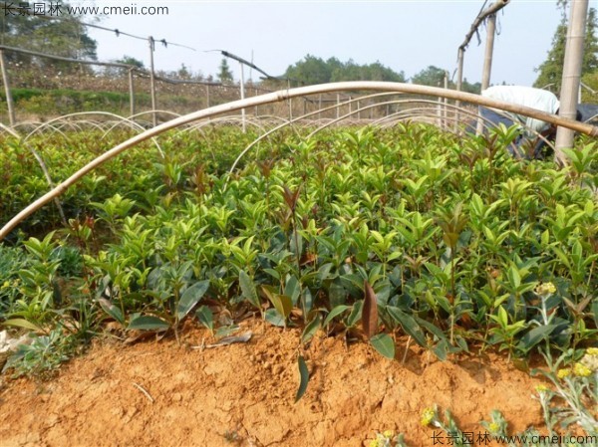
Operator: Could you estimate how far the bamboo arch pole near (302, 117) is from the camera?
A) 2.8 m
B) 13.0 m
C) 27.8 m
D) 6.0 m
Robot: A) 2.8 m
